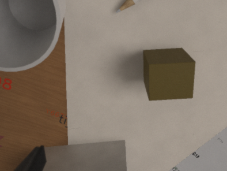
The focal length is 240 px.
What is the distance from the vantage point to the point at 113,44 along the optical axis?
10.19 inches

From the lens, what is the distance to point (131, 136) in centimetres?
30.7

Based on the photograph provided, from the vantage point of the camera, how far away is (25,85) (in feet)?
0.92

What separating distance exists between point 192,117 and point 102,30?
0.15 metres

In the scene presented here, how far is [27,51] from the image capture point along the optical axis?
206 mm

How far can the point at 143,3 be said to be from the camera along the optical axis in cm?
24.1

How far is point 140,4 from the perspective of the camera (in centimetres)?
24.2

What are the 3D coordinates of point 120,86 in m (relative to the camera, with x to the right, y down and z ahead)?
(0.008, 0.001, 0.279)

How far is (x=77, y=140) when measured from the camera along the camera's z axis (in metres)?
0.31

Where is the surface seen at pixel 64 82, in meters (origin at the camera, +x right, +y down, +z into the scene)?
(-0.057, -0.003, 0.278)

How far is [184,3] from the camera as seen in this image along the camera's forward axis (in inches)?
9.48

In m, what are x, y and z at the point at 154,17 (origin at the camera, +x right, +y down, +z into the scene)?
(0.043, -0.071, 0.247)

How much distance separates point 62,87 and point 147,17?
0.12 metres

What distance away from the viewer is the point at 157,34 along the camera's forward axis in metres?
0.25
